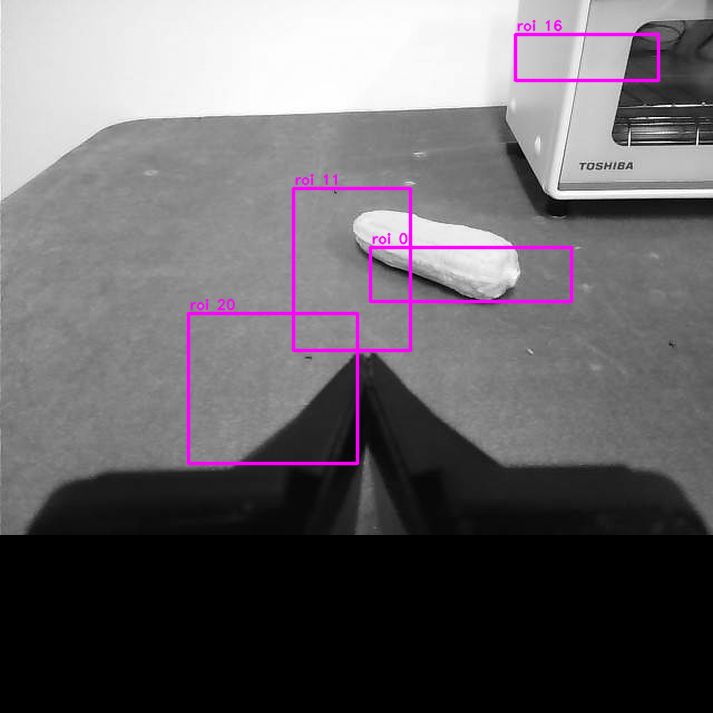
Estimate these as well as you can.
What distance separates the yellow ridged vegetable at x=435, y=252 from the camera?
approximately 34.5 cm
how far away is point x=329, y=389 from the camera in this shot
approximately 10.7 cm
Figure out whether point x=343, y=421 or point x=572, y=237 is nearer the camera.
point x=343, y=421
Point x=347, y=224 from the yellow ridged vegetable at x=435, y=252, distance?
approximately 13.1 cm
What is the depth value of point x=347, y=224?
approximately 45.5 cm
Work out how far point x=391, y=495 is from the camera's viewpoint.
approximately 8.8 cm
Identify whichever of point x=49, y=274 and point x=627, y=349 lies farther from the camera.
point x=49, y=274
